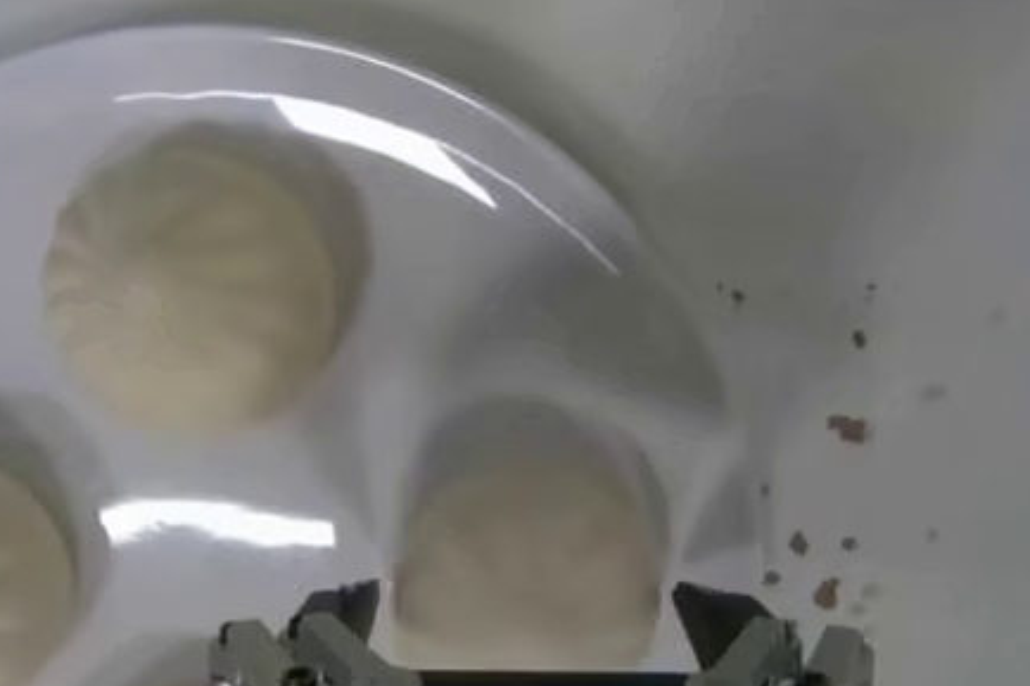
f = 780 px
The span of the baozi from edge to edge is 8.4 centimetres.
